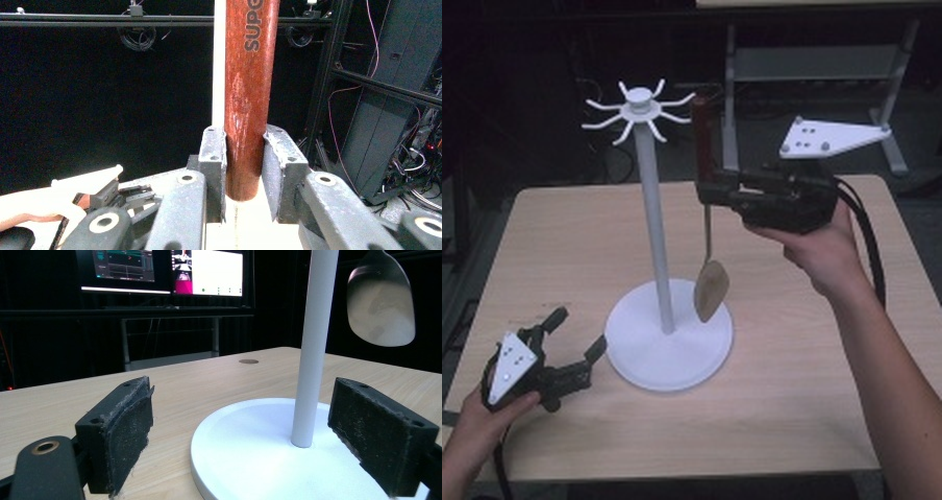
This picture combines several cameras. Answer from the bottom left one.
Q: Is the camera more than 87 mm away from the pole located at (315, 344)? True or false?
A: true
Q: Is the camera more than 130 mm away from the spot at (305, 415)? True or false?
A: true
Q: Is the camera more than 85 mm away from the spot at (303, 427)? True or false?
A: true
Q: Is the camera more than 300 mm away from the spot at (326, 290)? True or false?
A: false
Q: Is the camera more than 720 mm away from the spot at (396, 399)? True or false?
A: false
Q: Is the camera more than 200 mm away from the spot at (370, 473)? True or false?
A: false
